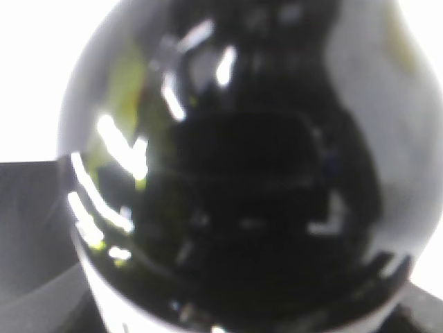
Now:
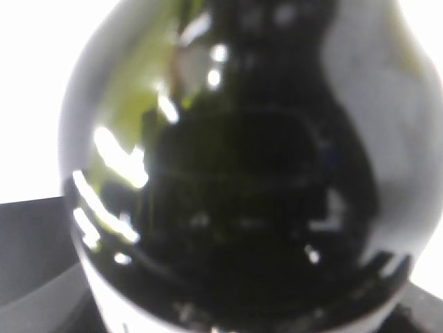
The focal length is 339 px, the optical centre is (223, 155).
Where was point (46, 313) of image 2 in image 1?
on the gripper
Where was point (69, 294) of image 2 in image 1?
on the gripper
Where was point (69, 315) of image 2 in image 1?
on the gripper
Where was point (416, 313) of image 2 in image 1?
on the gripper
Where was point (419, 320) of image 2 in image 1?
on the gripper
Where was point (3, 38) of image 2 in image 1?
out of view
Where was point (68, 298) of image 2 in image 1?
on the gripper
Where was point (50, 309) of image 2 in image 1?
on the gripper
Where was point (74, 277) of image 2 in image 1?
on the gripper
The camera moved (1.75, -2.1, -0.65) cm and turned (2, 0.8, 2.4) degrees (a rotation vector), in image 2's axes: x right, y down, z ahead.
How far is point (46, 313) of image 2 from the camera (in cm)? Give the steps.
In image 1: it moves with the camera, so can't triangulate
Estimated depth: about 6.6 cm
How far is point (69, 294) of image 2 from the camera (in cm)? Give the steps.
In image 1: it moves with the camera, so can't triangulate
Estimated depth: about 7.4 cm
